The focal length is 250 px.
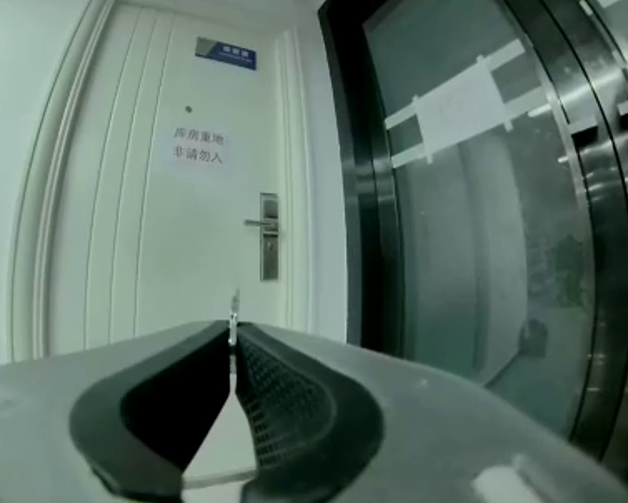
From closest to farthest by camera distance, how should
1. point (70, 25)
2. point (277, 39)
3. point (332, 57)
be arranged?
point (70, 25), point (277, 39), point (332, 57)

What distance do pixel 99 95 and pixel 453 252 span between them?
1348 mm

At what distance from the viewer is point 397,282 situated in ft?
3.50

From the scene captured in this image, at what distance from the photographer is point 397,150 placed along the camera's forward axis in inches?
40.17

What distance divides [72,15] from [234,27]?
0.71 meters

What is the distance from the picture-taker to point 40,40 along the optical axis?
1.037 feet

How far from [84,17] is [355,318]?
63.67 inches

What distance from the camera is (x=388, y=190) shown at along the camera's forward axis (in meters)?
1.07

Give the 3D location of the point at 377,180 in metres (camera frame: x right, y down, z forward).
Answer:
(0.288, -0.301, 1.111)

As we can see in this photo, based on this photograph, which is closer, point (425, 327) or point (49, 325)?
point (49, 325)

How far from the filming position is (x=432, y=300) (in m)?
0.96

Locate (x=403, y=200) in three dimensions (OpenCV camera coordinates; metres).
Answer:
(0.369, -0.193, 1.031)

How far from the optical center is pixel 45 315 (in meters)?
0.48

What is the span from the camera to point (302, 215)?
96.9 centimetres

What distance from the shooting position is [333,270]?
1.08 metres

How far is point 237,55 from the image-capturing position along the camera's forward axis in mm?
823

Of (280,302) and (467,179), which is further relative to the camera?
(280,302)

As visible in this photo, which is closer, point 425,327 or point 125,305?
point 125,305

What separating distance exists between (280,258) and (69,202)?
2.506ft

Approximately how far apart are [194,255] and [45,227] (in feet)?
1.58

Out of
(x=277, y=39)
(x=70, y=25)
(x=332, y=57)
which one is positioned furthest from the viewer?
(x=332, y=57)

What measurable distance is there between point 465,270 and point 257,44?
48.95 inches

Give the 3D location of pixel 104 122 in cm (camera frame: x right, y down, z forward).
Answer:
(-66.9, -40.2, 54.9)
